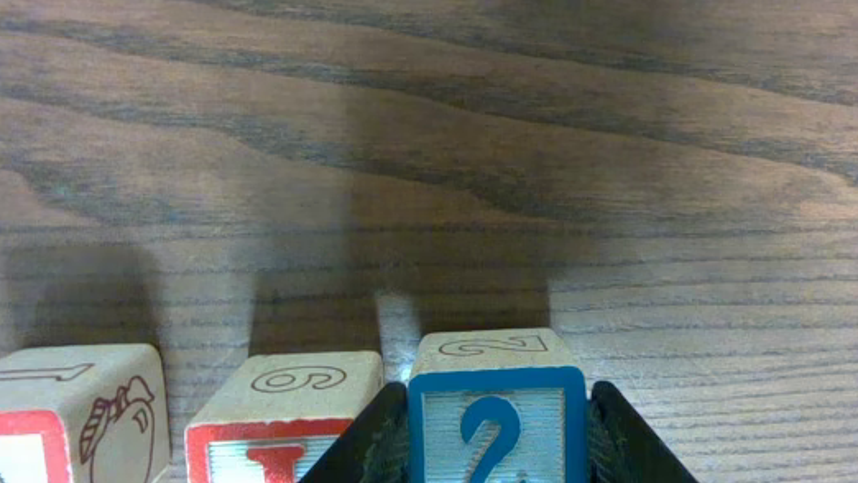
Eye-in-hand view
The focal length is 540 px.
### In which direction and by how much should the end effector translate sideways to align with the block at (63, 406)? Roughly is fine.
Something like 3 in to the left.

